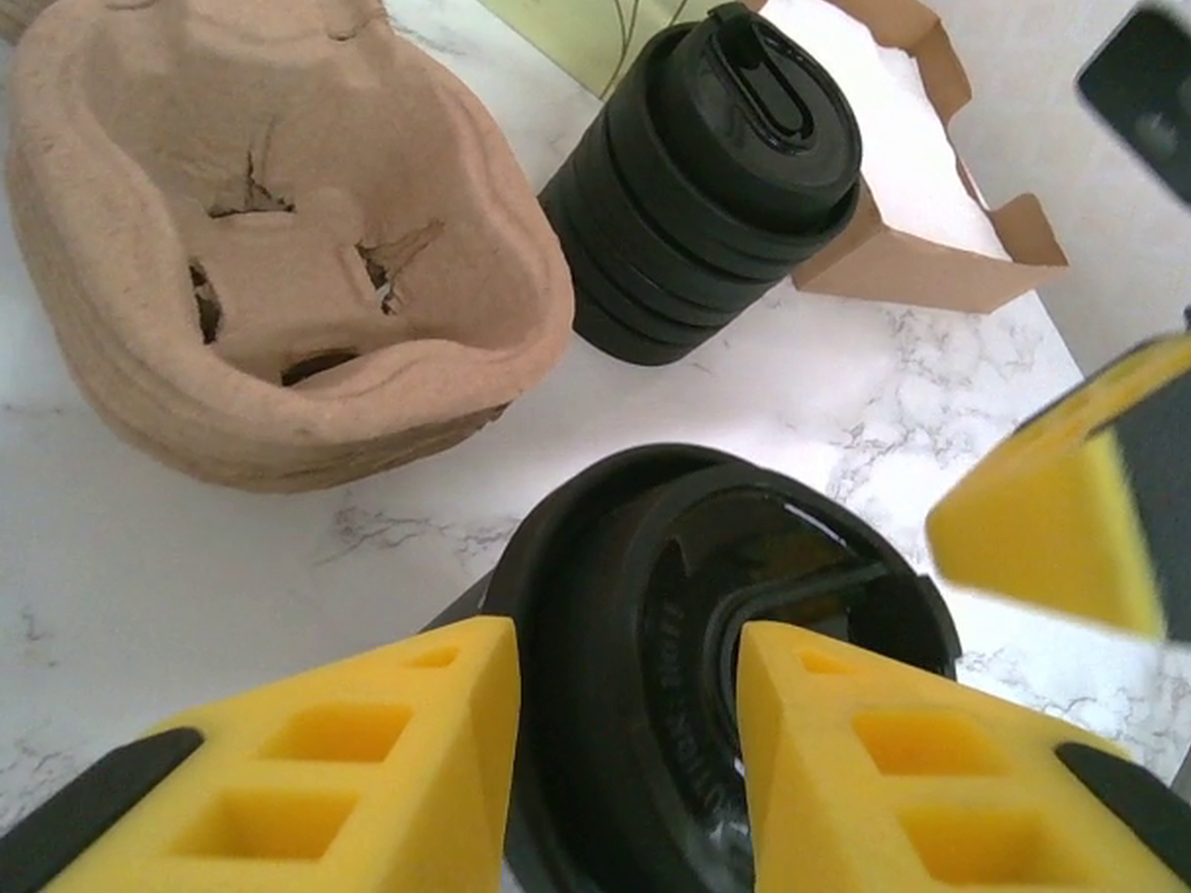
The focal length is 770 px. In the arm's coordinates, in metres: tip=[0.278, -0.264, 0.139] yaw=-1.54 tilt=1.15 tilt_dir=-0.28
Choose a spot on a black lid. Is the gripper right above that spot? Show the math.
Black lid: pixel (751, 118)
Where the gripper would land: (618, 663)
Error right in the image ≈ 0.060 m
Error up in the image ≈ 0.176 m
Image right, in the arm's axes = (cos(yaw), sin(yaw)) = (cos(-1.54), sin(-1.54)) = (0.031, -1.000)
Image up, in the arm's axes = (-sin(yaw), cos(yaw)) = (1.000, 0.031)
Move = error right × image right + error up × image up = 0.060 × (0.031, -1.000) + 0.176 × (1.000, 0.031) = (0.178, -0.055) m
Target = tip + move = (0.278, -0.264) + (0.178, -0.055) = (0.456, -0.319) m
Length of the move = √(0.178² + (-0.055)²) = 0.186 m
Lined up (within 0.02 m)? 0.186 ≥ 0.02, so no
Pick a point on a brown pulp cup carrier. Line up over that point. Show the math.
Brown pulp cup carrier: pixel (294, 255)
Where the gripper would land: (618, 663)
Error right in the image ≈ -0.045 m
Error up in the image ≈ 0.112 m
Image right, in the arm's axes = (cos(yaw), sin(yaw)) = (cos(-1.54), sin(-1.54)) = (0.031, -1.000)
Image up, in the arm's axes = (-sin(yaw), cos(yaw)) = (1.000, 0.031)
Move = error right × image right + error up × image up = -0.045 × (0.031, -1.000) + 0.112 × (1.000, 0.031) = (0.111, 0.048) m
Target = tip + move = (0.278, -0.264) + (0.111, 0.048) = (0.389, -0.216) m
Length of the move = √(0.111² + 0.048²) = 0.121 m
Lined up already (within 0.02 m)? 0.121 ≥ 0.02, so no
